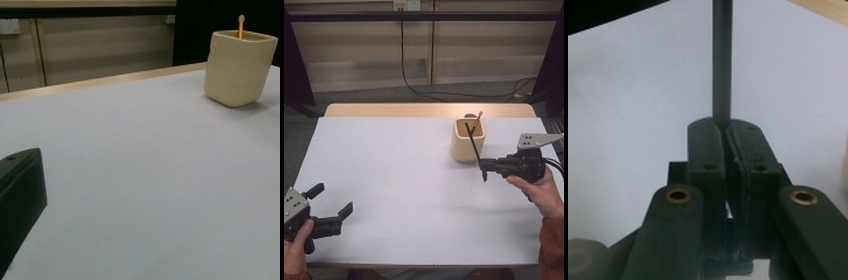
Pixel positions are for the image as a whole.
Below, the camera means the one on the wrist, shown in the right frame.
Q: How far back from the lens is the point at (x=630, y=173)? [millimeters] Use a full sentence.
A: Relative to the camera, the point at (x=630, y=173) sits at a depth of 299 mm.
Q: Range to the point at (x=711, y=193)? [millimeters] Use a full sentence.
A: The range from the camera to the point at (x=711, y=193) is 80 mm.
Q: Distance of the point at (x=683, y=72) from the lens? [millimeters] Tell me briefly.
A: The depth of the point at (x=683, y=72) is 405 mm.
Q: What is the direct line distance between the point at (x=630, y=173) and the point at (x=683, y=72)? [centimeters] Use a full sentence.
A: The direct distance between the point at (x=630, y=173) and the point at (x=683, y=72) works out to 16.4 cm.
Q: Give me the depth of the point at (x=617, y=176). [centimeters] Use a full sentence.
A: The range from the camera to the point at (x=617, y=176) is 29.8 cm.
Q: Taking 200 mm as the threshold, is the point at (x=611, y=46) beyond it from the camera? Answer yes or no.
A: yes
